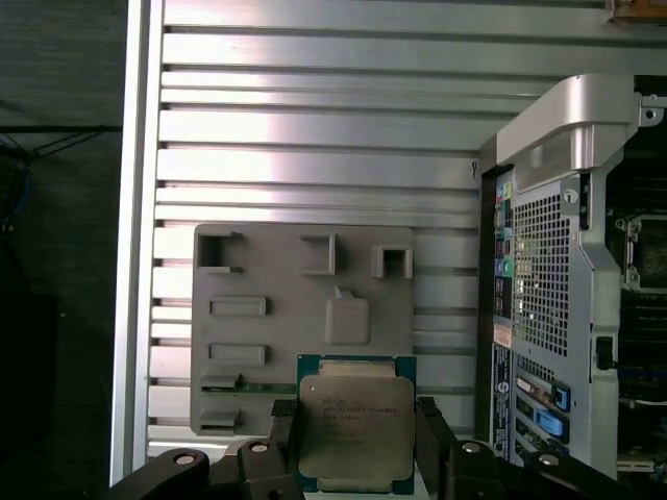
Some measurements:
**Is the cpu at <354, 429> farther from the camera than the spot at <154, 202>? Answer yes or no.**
no

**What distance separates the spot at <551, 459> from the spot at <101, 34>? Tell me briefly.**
The distance of the spot at <551, 459> from the spot at <101, 34> is about 161.2 centimeters.

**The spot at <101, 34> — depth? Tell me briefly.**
The spot at <101, 34> is at a depth of 129.7 centimeters.

